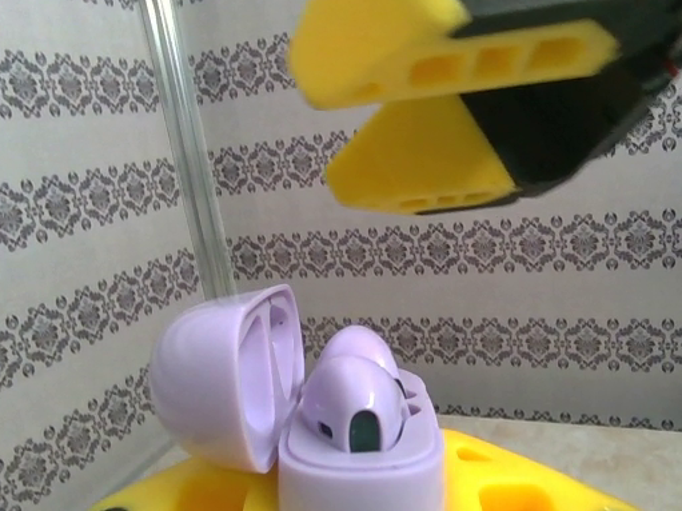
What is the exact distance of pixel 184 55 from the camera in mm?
762

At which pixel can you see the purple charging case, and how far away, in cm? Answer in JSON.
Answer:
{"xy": [359, 502], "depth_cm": 5.4}

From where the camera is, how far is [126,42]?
71.5cm

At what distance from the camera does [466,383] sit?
0.725 meters

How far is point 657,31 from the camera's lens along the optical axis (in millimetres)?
101

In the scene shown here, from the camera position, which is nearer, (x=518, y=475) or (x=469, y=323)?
(x=518, y=475)

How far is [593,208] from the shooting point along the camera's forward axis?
59.9 centimetres

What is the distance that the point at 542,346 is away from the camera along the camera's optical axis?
2.189ft

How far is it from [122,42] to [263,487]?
0.766 m

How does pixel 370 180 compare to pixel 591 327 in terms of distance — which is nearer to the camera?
pixel 370 180

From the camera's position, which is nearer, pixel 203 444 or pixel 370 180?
pixel 203 444

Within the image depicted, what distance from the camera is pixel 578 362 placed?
0.653 metres

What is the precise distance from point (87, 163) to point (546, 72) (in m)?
0.656

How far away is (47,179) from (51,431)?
0.932ft

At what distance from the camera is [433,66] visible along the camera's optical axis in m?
0.101

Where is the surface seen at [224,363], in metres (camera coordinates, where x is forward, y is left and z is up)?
(0.061, 0.013, -0.012)

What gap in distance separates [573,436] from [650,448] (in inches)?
3.09

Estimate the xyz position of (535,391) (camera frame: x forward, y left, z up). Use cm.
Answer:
(68.7, -26.0, -18.2)
